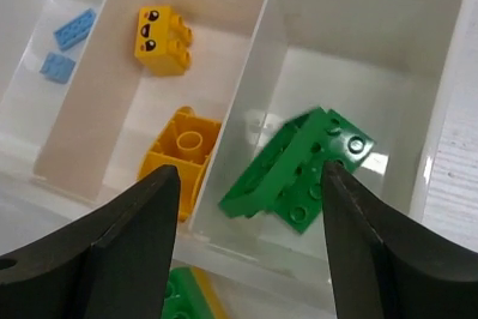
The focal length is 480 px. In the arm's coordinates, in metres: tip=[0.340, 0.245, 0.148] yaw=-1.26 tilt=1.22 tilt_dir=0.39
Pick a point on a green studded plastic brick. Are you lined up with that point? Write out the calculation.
Green studded plastic brick: pixel (289, 166)
Where the gripper would land, going straight down: (294, 211)
Gap right in the picture ≈ -0.001 m
Gap up in the picture ≈ 0.022 m
Picture right, in the arm's axes = (cos(yaw), sin(yaw)) = (cos(-1.26), sin(-1.26)) = (0.306, -0.952)
Picture up, in the arm's axes = (-sin(yaw), cos(yaw)) = (0.952, 0.306)
Move = gap right × picture right + gap up × picture up = -0.001 × (0.306, -0.952) + 0.022 × (0.952, 0.306) = (0.021, 0.008) m
New position = tip + move = (0.340, 0.245) + (0.021, 0.008) = (0.361, 0.253) m
Distance to move = √(0.021² + 0.008²) = 0.022 m
Lined up (within 0.02 m)? 0.022 ≥ 0.02, so no
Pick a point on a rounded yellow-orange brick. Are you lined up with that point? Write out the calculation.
Rounded yellow-orange brick: pixel (186, 156)
Where the gripper would land, going straight down: (294, 211)
Gap right in the picture ≈ -0.051 m
Gap up in the picture ≈ 0.027 m
Picture right, in the arm's axes = (cos(yaw), sin(yaw)) = (cos(-1.26), sin(-1.26)) = (0.306, -0.952)
Picture up, in the arm's axes = (-sin(yaw), cos(yaw)) = (0.952, 0.306)
Move = gap right × picture right + gap up × picture up = -0.051 × (0.306, -0.952) + 0.027 × (0.952, 0.306) = (0.010, 0.057) m
New position = tip + move = (0.340, 0.245) + (0.010, 0.057) = (0.350, 0.302) m
Distance to move = √(0.010² + 0.057²) = 0.058 m
Lined up (within 0.02 m)? 0.058 ≥ 0.02, so no
